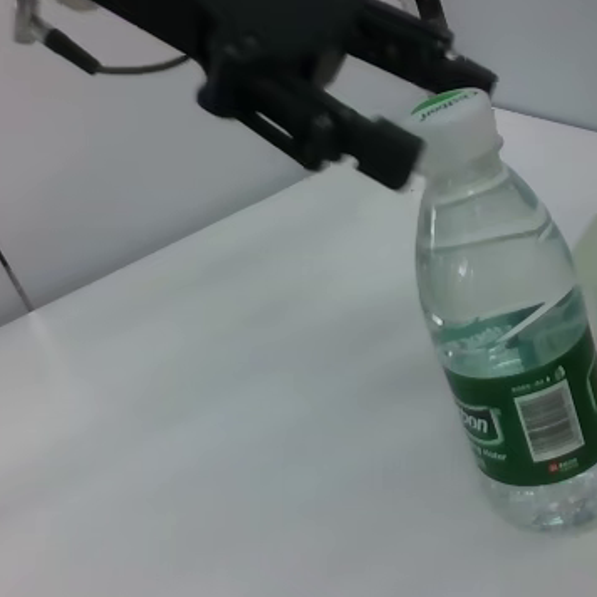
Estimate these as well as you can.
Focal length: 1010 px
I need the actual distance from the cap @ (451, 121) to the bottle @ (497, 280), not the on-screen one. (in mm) approximately 60 mm
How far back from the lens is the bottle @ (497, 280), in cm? approximately 36.8 cm
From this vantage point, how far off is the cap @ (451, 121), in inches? approximately 13.7 in
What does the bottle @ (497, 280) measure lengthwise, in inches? approximately 7.2 in
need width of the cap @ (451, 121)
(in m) approximately 0.025 m
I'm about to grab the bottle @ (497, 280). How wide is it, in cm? approximately 5.8 cm
